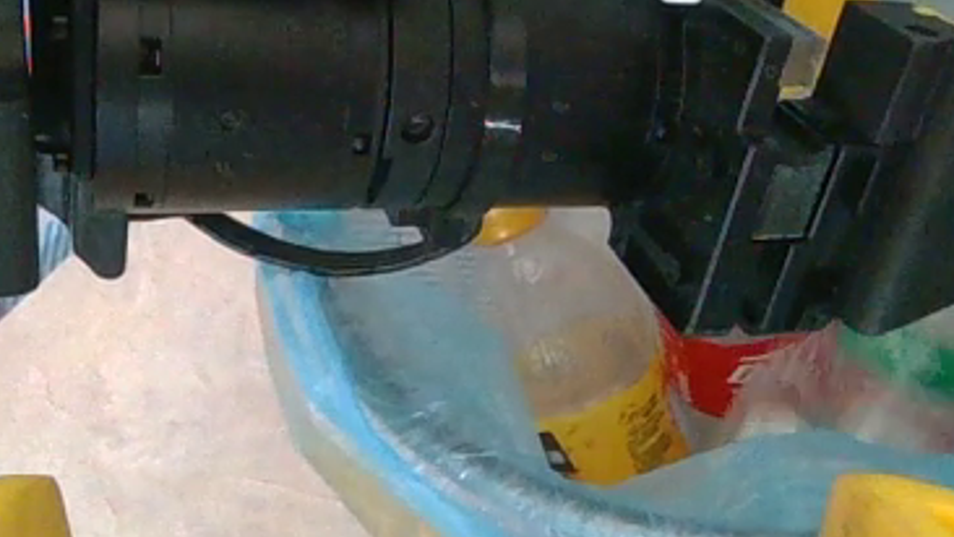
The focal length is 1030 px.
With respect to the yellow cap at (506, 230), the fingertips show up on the left side of the frame.
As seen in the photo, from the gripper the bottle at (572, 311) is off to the right.
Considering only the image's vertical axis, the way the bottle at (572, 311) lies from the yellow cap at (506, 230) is down.
